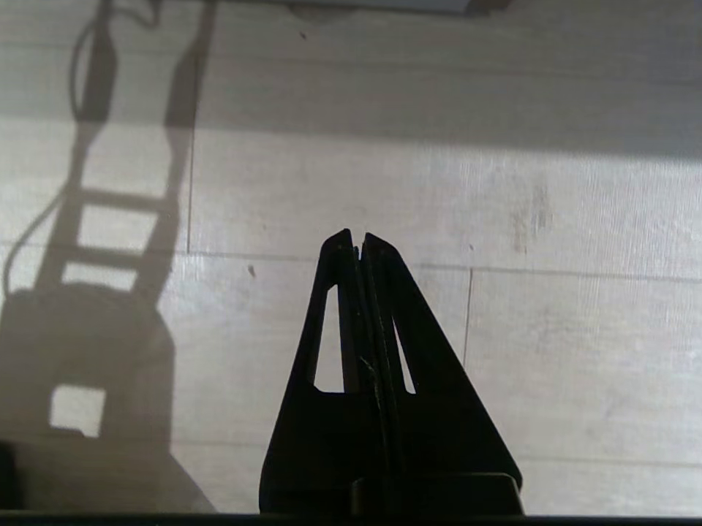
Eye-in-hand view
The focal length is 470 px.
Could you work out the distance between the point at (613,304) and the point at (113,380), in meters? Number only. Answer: 0.525
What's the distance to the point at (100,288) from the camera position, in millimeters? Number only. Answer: 463
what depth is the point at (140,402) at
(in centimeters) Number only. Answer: 47.3
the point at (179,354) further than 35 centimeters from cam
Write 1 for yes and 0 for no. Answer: 1
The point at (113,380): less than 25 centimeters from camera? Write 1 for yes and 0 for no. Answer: 0
